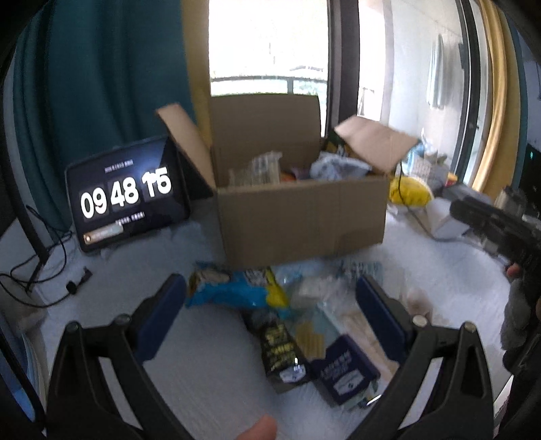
am i right that the white table at (203, 366) is further from camera than the cardboard box at (301, 217) -> No.
Figure out whether the tablet clock at (127, 196) or the dark blue packet at (345, 372) is nearer the camera. -> The dark blue packet.
which one is more distant pixel (385, 339) or pixel (112, 103) -> Pixel (112, 103).
So how far is the cardboard box at (301, 217) from pixel (436, 300), in centimetres? -> About 25.8 cm.
Depth estimate for pixel (438, 202), please. In centimetres, please. -> About 31.6 cm.
Depth order question: does pixel (376, 182) come after pixel (309, 373) going away from the camera? -> Yes.
From the camera, how far is pixel (406, 71), in centimetres? -> About 143.2 cm.
What's the as-the-crow-flies distance from the white table at (203, 366) to the dark blue packet at (345, 372), in centimetres? -> About 14.6 cm.
